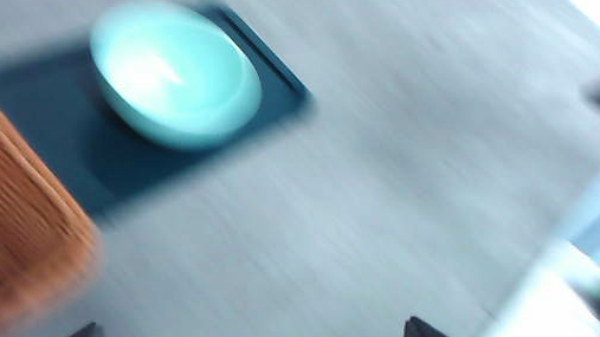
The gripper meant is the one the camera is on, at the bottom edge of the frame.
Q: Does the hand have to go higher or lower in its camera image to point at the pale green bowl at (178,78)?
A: up
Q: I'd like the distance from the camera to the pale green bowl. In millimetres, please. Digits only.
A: 477
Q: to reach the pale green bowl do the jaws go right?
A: no
